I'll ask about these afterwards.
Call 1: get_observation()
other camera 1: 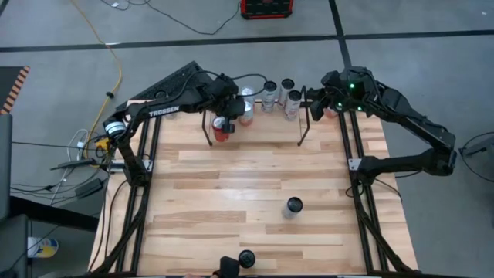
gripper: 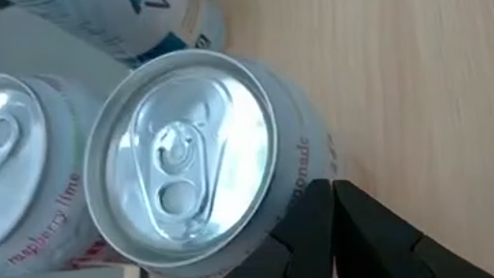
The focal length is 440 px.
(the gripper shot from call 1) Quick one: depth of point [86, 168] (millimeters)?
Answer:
121 mm
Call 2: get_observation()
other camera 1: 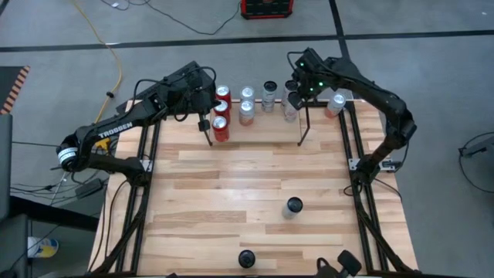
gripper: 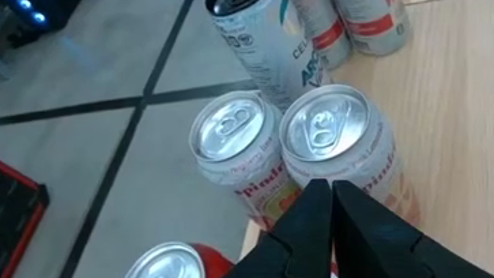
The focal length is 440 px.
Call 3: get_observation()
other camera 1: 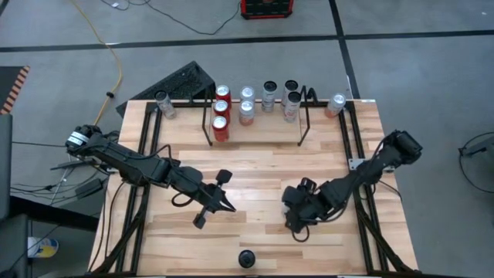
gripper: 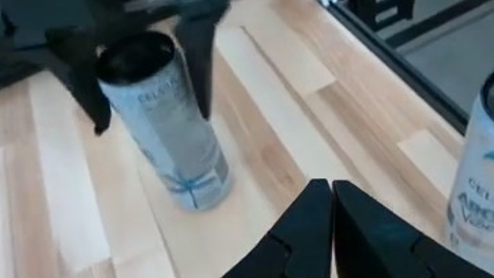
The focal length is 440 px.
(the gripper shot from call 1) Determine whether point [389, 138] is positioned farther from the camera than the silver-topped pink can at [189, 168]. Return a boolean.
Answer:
true
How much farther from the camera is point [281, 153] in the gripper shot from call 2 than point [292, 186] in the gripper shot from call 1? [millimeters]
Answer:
168 mm
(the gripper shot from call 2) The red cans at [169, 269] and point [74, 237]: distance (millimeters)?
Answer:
1768 mm
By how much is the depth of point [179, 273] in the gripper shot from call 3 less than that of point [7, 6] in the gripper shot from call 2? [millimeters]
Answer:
2813 mm
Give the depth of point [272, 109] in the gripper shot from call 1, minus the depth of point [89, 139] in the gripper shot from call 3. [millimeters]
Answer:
-380 mm
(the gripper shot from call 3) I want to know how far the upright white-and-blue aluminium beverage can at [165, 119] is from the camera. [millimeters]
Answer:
304 mm
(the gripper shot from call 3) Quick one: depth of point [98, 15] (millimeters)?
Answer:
232 mm
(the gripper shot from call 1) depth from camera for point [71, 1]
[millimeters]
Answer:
172 mm
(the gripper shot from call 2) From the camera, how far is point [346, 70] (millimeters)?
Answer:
434 mm
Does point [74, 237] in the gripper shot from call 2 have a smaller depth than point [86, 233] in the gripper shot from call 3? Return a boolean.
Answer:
false
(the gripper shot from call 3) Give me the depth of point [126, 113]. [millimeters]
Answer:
301 mm
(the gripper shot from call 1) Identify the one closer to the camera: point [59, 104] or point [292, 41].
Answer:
point [59, 104]
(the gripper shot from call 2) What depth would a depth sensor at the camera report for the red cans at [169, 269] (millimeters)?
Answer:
241 mm
